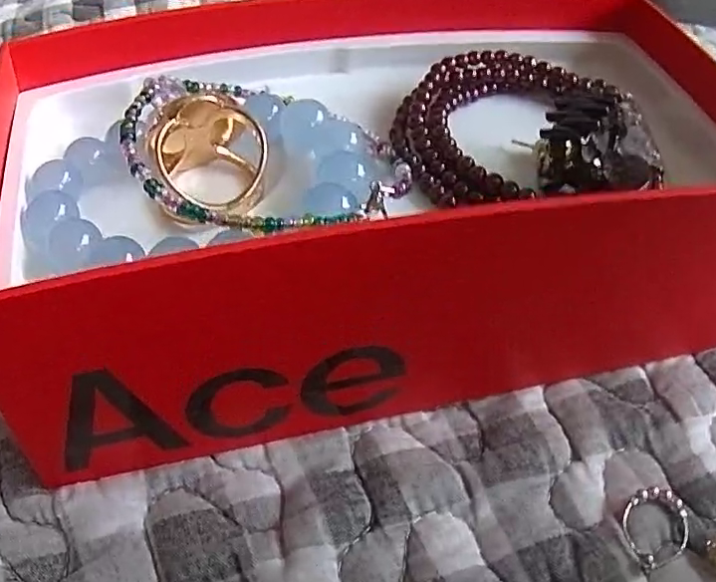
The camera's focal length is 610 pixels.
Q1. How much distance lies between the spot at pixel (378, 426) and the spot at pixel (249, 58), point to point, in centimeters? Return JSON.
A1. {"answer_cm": 9.9}

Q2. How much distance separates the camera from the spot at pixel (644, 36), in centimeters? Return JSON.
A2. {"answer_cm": 19.9}

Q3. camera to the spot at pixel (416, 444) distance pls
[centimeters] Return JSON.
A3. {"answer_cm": 15.8}

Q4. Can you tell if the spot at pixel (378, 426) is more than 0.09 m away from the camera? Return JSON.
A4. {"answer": true}

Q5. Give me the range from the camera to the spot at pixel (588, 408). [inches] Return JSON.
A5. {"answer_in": 6.5}

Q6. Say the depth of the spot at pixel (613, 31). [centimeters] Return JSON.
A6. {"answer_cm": 20.6}

